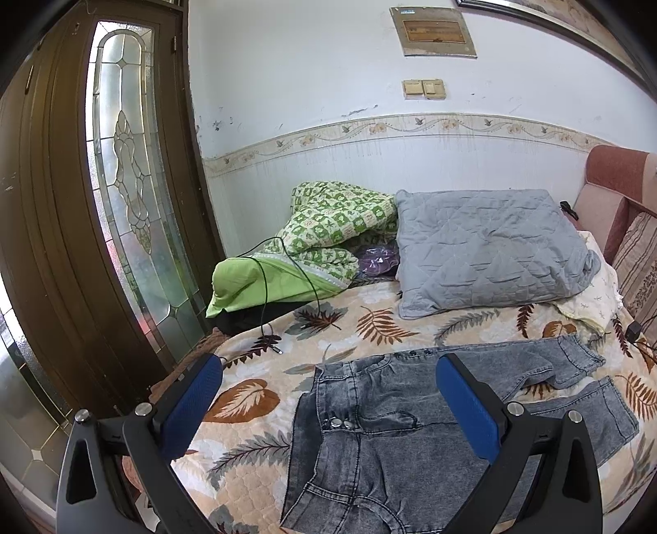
Q1. Estimate how far from the lens pixel (476, 250) is.
A1. 582 mm

Q2. How distant is pixel (216, 426) from pixel (476, 250)?
A2. 727 mm

Q3. Depth check: which is nearer the camera, pixel (405, 444) or pixel (295, 371)?
A3. pixel (405, 444)

Q4. What's the depth of pixel (216, 426) in this frame?
A4. 381 mm

Q5. How do pixel (467, 247) and pixel (242, 132) compare, which is closer to the camera?
A5. pixel (467, 247)

